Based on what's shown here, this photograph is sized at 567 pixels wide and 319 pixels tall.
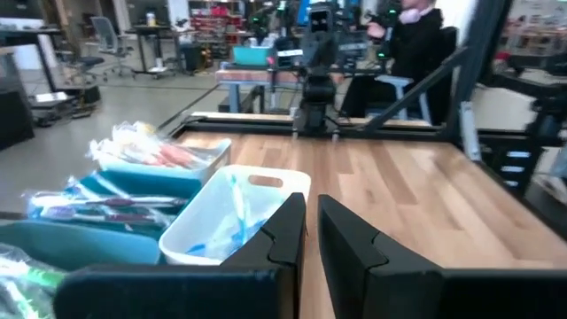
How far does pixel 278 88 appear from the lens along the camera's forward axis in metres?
1.740

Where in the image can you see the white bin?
(232,217)

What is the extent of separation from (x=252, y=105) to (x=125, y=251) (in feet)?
7.304

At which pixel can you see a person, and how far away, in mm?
(416, 44), 1803 mm

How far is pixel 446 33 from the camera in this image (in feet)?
5.759

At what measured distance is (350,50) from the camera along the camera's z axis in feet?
1.849

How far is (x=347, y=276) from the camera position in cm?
7.0

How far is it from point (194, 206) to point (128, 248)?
0.279 ft

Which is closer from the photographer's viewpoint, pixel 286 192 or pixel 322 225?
pixel 322 225

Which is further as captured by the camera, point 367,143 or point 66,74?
point 66,74

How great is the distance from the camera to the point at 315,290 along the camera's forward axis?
0.338 m

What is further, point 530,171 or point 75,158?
point 75,158

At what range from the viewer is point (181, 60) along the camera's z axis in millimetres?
5400

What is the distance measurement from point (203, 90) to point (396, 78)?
345.1 cm

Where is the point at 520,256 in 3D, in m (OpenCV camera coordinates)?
(0.325, 0.131, 0.392)

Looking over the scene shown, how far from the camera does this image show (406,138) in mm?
773

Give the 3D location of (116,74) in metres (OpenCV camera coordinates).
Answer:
(-3.164, -1.626, 5.330)

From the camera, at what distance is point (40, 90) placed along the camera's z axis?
11.980ft
